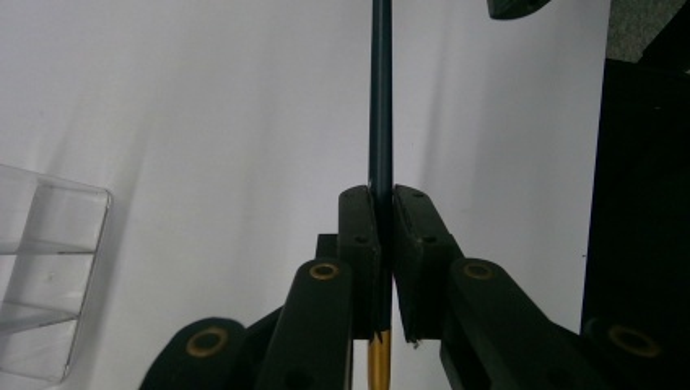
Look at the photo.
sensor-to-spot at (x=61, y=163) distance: 247 millimeters
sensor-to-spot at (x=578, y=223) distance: 209 millimeters
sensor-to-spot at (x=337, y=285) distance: 68 millimeters
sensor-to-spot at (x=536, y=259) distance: 208 millimeters
